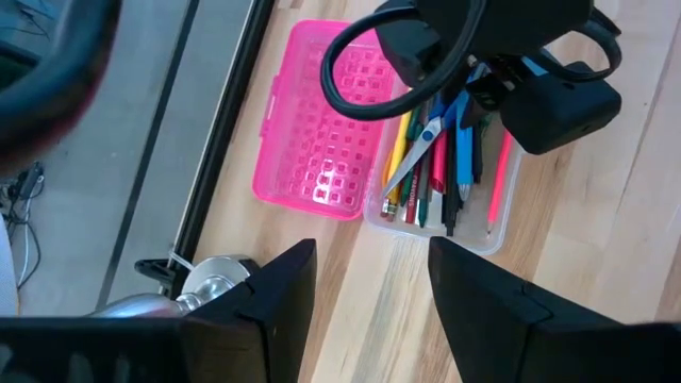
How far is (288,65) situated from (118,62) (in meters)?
2.16

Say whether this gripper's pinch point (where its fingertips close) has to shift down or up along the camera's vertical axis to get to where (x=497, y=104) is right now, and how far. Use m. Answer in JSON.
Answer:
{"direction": "up", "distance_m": 0.080}

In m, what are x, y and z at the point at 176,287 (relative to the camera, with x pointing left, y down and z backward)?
(0.224, 0.124, -0.461)

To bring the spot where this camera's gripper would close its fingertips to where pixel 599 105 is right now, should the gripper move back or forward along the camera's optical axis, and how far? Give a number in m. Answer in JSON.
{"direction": "forward", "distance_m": 0.084}

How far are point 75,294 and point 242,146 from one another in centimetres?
209.9

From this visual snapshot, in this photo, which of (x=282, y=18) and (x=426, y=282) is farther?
(x=282, y=18)

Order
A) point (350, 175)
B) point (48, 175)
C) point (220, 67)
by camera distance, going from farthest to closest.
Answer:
1. point (48, 175)
2. point (220, 67)
3. point (350, 175)

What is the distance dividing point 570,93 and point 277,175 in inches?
12.33

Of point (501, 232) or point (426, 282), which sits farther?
point (426, 282)

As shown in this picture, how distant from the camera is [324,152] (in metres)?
0.41

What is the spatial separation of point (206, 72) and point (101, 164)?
878 mm

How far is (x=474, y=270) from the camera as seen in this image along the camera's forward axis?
0.261ft

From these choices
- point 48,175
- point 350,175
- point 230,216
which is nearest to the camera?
point 350,175

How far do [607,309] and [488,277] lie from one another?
0.29m

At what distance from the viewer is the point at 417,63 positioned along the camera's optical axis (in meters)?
0.19

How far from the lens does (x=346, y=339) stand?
0.37m

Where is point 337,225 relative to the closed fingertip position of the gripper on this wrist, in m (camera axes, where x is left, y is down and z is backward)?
(0.016, 0.015, -0.286)

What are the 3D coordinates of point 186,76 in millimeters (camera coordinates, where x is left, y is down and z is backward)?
(809, -618, -1775)

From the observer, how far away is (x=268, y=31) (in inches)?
18.87

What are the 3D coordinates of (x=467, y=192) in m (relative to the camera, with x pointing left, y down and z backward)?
(-0.117, -0.003, -0.323)

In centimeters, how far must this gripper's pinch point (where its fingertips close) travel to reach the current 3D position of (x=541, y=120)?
14.9

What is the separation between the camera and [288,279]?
2.99 inches

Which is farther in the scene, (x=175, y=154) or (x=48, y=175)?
(x=48, y=175)

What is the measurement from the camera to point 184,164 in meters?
1.70

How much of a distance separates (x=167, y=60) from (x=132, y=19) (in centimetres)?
47.7

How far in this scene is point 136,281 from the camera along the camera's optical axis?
5.676 feet

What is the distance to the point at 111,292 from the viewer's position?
1.80m
